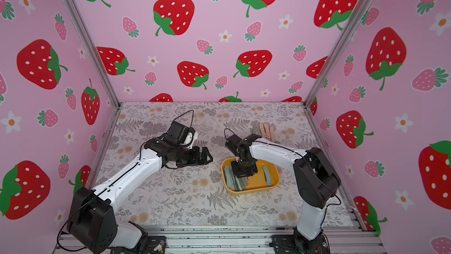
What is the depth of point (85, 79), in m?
0.972
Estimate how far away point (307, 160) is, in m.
0.546
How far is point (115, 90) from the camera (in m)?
1.185
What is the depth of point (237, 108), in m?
1.213
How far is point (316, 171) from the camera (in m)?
0.562
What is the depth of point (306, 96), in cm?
124.6
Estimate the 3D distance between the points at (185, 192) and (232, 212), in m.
0.218
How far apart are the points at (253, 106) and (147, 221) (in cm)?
84.3
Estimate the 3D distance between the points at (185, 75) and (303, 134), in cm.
72.6
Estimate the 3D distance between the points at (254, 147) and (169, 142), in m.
0.274
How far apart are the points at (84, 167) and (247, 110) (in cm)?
91.8
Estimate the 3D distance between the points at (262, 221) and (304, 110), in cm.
73.9
